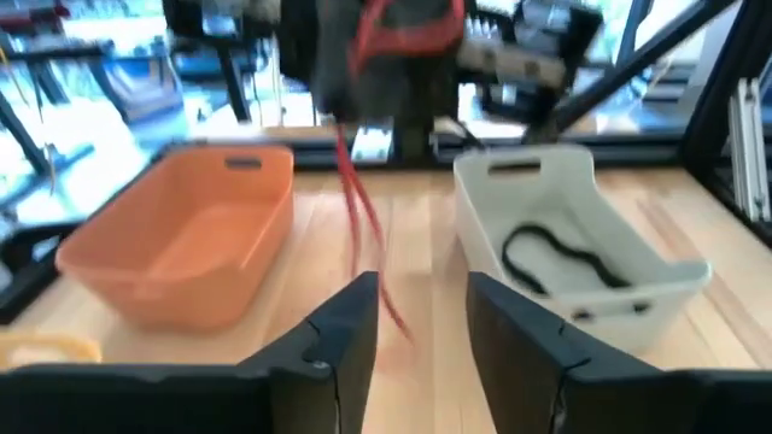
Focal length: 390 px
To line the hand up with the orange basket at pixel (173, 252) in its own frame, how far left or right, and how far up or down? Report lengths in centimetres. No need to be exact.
Left by 24 centimetres and down by 12 centimetres
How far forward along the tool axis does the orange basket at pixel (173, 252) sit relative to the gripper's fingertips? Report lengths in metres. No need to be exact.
0.28 metres
